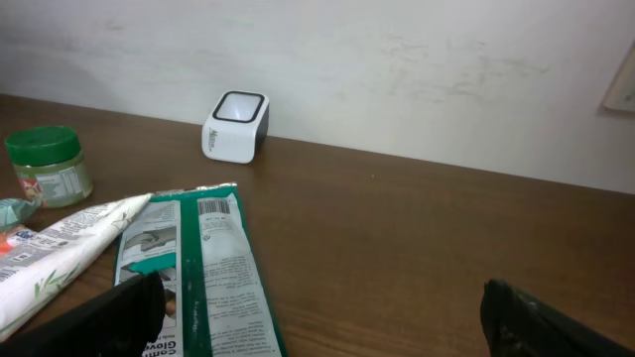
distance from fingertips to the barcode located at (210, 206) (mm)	330
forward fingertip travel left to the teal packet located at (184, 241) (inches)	8.2
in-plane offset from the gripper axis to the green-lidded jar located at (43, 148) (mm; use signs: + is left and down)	[307, 48]
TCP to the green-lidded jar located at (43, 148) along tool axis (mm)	266
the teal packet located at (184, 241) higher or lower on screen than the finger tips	higher
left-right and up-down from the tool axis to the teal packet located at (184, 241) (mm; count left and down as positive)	[139, 131]
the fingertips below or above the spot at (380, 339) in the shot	above
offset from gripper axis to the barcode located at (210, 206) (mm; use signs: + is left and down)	[131, 127]
